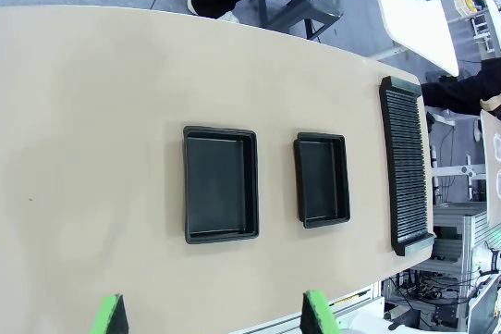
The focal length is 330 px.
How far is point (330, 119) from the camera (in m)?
0.71
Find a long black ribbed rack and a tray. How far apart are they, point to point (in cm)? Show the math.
Long black ribbed rack: pixel (409, 235), depth ≈ 81.8 cm
Tray: pixel (220, 155), depth ≈ 58.5 cm
Offset in the image plane ≈ 56.8 cm
Depth offset = 81.8 − 58.5 = 23.3 cm
Straight-line distance = √(offset in the image plane² + depth offset²) = √(56.8² + 23.3²) = 61.4 cm
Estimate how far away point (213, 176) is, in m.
0.58
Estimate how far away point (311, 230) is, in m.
0.68
